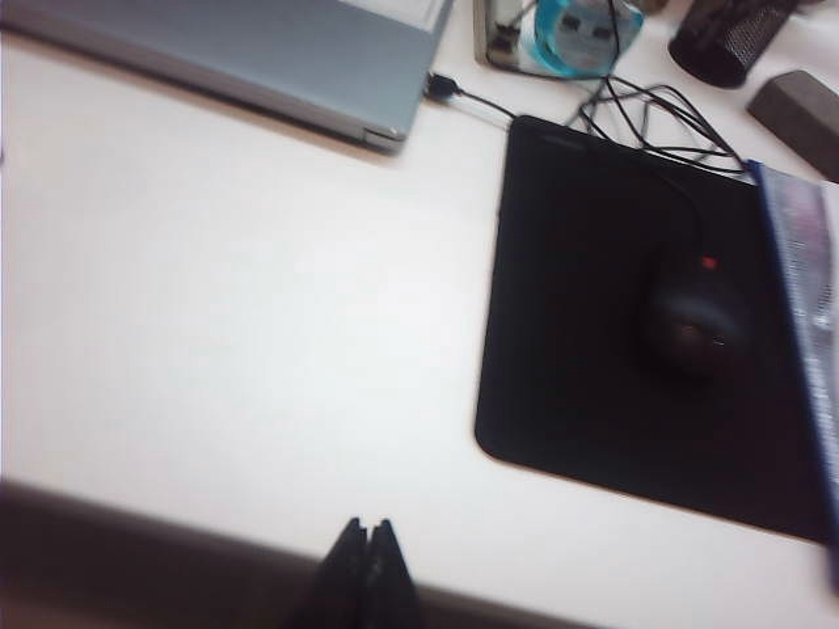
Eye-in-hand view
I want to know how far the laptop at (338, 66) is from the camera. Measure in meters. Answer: 0.410 meters
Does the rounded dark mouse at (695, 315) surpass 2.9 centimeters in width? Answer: yes
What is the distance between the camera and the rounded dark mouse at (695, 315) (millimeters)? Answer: 338 millimeters
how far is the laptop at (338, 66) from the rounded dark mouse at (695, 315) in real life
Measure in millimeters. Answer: 281 millimeters
